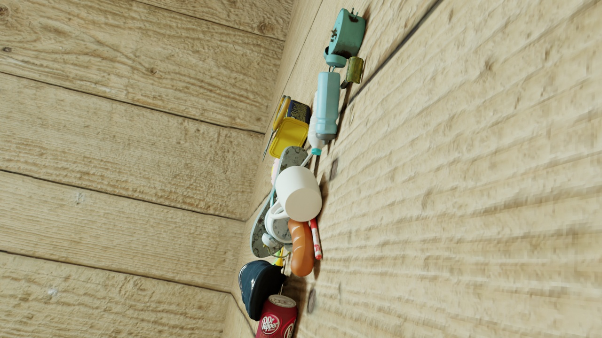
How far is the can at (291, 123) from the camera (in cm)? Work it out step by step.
Endpoints: (289, 97), (275, 157)
True span ≈ 16.9 cm
Apparent span = √((289 − 275)² + (157 − 97)²) = 62 px
Focal length ≈ 430 px
Distance from the camera = focal length × true span / apparent span = 430 × 16.9 / 62 = 117.2 cm
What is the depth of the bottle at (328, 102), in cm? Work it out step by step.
Endpoints: (329, 72), (325, 141)
True span ≈ 12.7 cm
Apparent span = √((329 − 325)² + (141 − 72)²) = 69 px
Distance from the camera = focal length × true span / apparent span = 430 × 12.7 / 69 = 79.1 cm
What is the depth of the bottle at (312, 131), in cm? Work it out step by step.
Endpoints: (316, 91), (326, 144)
True span ≈ 10.7 cm
Apparent span = √((326 − 316)² + (144 − 91)²) = 54 px
Distance from the camera = focal length × true span / apparent span = 430 × 10.7 / 54 = 85.2 cm
